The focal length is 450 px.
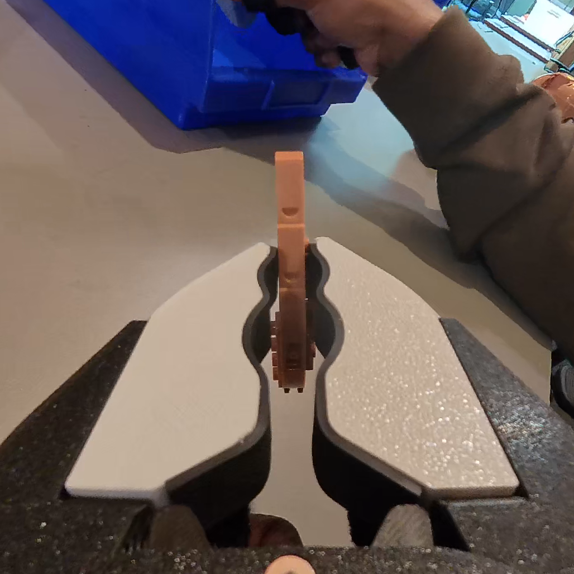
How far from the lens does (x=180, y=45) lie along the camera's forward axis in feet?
0.917

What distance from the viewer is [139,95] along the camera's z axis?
0.328m

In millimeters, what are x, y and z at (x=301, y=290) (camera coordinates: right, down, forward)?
(4, 1, 127)

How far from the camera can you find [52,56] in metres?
0.312

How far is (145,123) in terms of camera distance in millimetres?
305

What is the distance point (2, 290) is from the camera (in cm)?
18.0

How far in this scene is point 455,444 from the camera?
0.070 m

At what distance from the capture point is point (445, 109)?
0.303 metres

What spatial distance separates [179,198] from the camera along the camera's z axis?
0.875 ft

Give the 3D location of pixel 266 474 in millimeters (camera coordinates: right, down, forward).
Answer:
(-4, 32, 79)

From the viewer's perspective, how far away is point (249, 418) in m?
0.074

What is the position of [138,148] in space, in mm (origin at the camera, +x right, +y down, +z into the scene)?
(-93, -88, 283)
